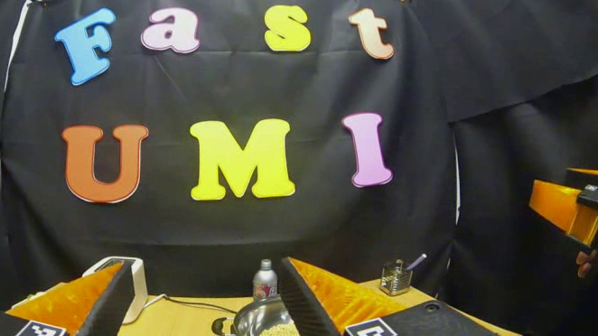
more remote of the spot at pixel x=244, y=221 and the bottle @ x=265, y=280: the spot at pixel x=244, y=221
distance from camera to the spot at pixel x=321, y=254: 0.98 m
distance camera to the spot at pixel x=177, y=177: 0.87 m
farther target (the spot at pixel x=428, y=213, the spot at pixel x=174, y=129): the spot at pixel x=428, y=213
